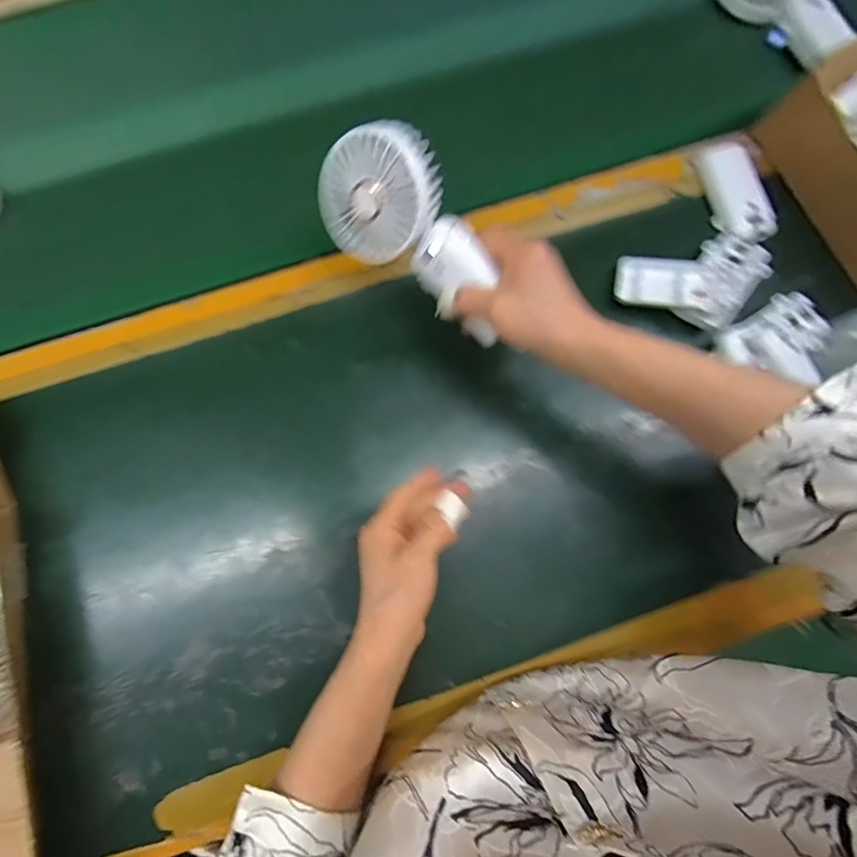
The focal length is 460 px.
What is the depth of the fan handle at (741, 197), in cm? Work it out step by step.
Endpoints: (718, 143), (751, 242)
True size: about 9.8 cm
Apparent size = sqrt((751 - 718)^2 + (242 - 143)^2) = 104 px
Depth = focal length * true size / apparent size = 460 * 9.8 / 104 = 43.3 cm
